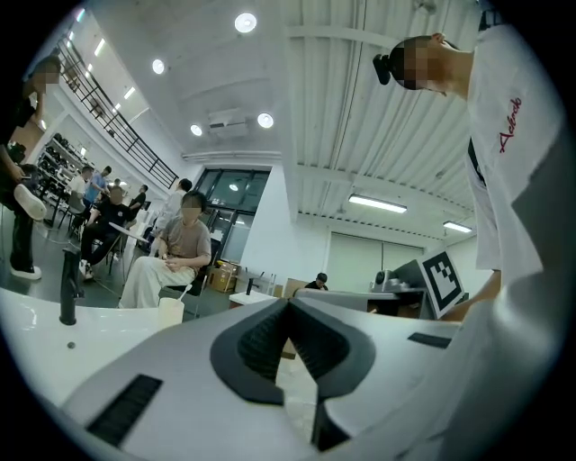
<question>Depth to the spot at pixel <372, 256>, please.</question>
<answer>3.62 m</answer>
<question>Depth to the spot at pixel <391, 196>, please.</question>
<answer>2.34 m</answer>
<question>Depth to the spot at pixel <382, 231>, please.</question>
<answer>3.68 m</answer>
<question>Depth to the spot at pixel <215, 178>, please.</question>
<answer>5.35 m</answer>
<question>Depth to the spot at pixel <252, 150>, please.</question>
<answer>4.62 m</answer>
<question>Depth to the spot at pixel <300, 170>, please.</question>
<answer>2.21 m</answer>
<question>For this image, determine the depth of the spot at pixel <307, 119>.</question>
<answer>1.43 m</answer>
